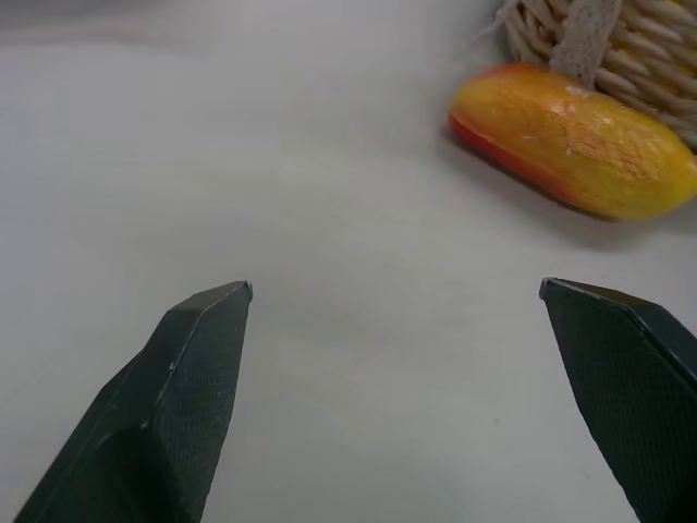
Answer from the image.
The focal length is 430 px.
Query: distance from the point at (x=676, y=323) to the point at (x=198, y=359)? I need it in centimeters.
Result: About 7.8 centimeters.
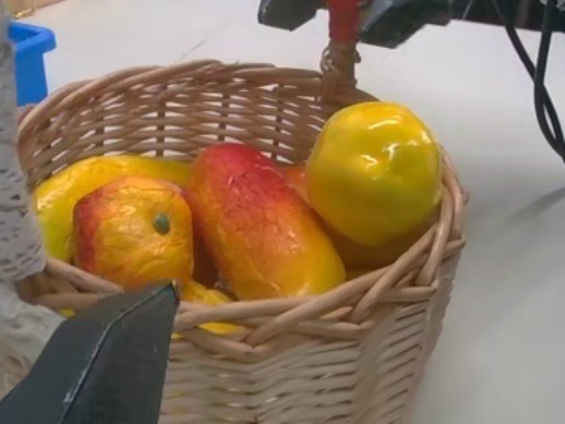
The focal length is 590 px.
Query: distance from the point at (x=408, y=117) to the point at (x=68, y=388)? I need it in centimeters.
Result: About 19.1 centimeters.
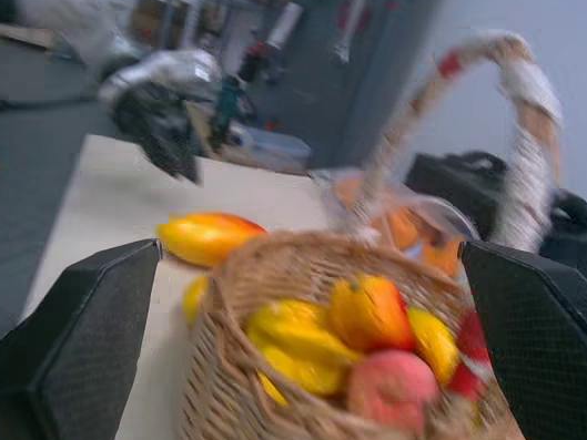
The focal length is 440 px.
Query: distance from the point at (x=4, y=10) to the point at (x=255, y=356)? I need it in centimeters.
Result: About 39.3 centimeters.
